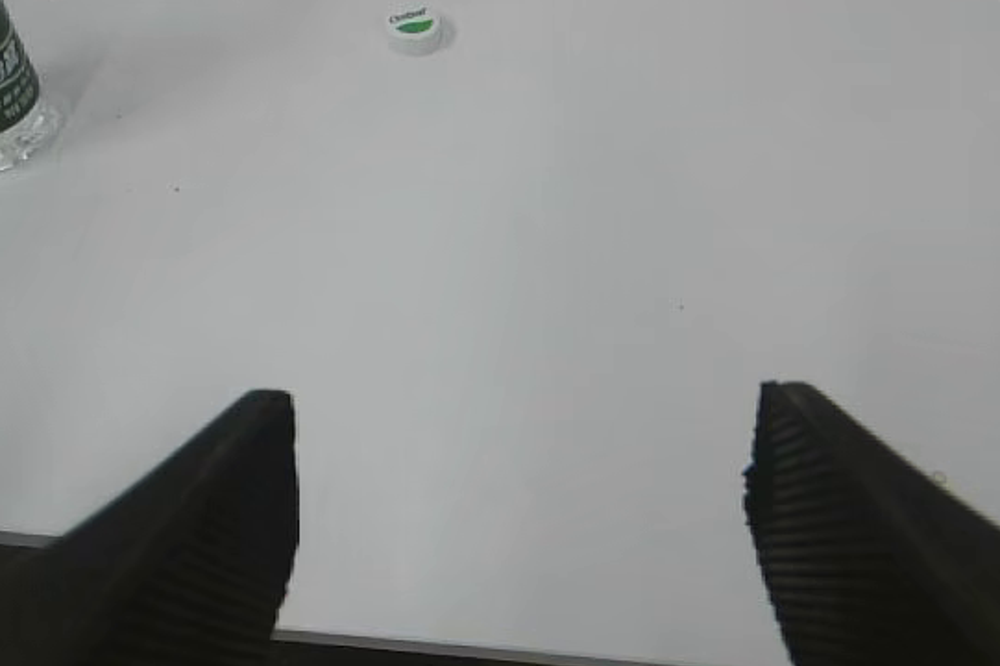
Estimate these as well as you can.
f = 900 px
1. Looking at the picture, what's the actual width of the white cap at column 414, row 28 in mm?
29
